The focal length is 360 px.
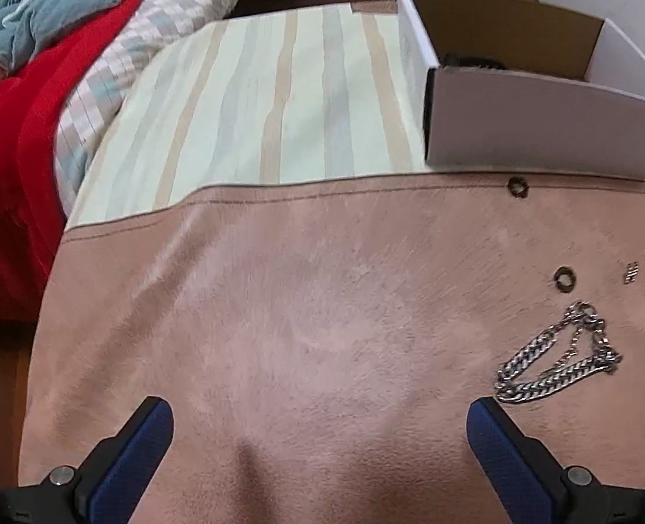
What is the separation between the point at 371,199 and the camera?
0.200 m

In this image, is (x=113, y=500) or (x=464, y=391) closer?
(x=113, y=500)

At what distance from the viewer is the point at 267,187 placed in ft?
0.704

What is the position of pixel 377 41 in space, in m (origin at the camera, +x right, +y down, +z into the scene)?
(0.049, -0.200, 0.277)

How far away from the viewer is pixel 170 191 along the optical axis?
0.229 meters

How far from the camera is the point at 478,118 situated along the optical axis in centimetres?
16.7

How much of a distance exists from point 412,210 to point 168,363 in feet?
0.513

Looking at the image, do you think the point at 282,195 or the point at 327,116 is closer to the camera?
the point at 282,195

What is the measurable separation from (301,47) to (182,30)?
0.778ft

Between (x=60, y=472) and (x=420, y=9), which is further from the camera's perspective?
(x=420, y=9)

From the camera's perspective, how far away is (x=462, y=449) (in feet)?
0.442

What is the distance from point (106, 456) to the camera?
0.068 meters

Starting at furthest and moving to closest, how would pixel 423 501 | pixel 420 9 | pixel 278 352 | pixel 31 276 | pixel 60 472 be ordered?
pixel 31 276, pixel 420 9, pixel 278 352, pixel 423 501, pixel 60 472

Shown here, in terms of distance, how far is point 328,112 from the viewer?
238 mm

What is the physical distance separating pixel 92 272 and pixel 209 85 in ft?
0.618

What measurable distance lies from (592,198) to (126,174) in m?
0.333

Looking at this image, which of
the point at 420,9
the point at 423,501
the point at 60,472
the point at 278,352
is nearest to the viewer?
the point at 60,472

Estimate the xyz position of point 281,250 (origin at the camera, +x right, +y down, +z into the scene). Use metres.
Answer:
(-0.022, -0.006, 0.193)

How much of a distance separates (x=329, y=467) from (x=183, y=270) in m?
0.133

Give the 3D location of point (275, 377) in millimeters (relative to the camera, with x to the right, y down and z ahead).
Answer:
(-23, 55, 163)

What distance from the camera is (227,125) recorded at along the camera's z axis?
0.817 feet

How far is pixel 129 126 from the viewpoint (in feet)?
0.913

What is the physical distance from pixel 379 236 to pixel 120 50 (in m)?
0.384
